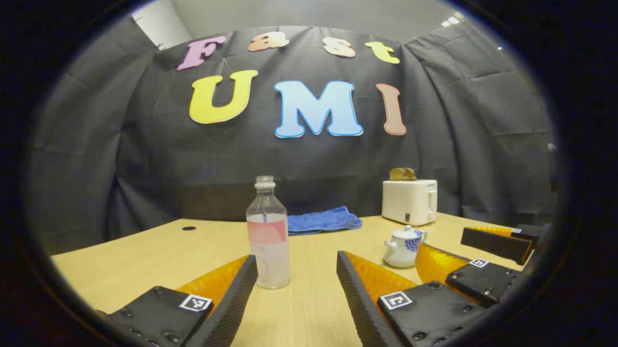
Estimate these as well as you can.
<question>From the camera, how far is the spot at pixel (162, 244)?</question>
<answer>13.5 inches.</answer>
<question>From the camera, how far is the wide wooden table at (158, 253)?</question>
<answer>11.1 inches.</answer>
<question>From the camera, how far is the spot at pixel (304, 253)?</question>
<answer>15.2 inches.</answer>
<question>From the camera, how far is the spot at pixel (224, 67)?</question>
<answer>27.4 inches.</answer>
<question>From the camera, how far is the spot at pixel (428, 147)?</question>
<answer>31.0 inches.</answer>
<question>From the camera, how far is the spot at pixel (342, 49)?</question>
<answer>30.5 inches.</answer>
